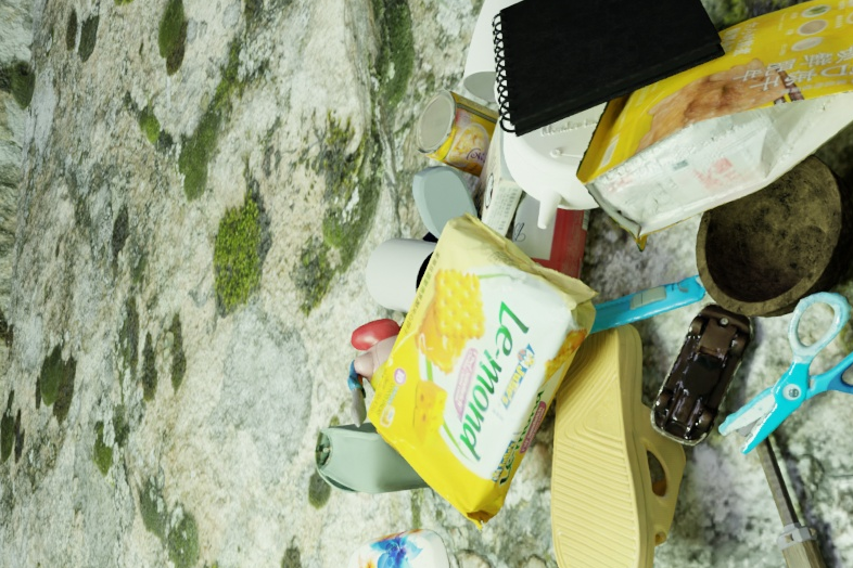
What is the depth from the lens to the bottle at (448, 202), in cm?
99.4
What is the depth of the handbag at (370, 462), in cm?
101.4
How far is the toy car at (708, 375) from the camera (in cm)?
77.0
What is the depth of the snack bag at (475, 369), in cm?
87.0
